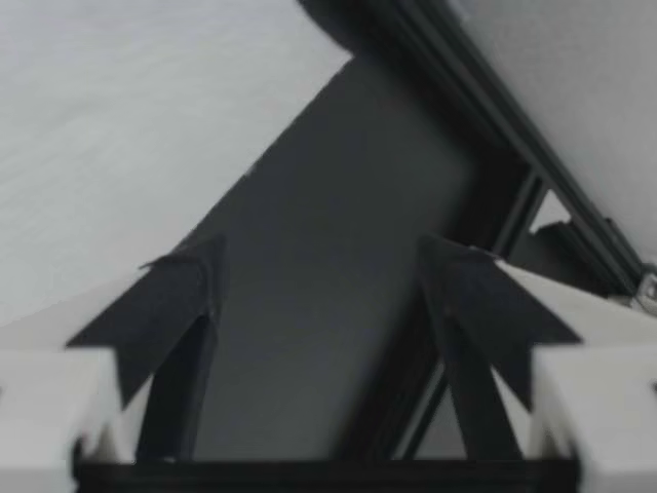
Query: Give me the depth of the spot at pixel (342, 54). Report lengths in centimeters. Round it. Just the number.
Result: 33
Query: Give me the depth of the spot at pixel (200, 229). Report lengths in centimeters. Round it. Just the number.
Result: 28
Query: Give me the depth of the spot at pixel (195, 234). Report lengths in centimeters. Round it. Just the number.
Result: 28
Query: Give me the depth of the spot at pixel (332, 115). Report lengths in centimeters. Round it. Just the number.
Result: 33
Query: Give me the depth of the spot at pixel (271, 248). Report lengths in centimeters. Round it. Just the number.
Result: 31
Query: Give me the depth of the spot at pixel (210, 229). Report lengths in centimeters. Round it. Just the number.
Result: 28
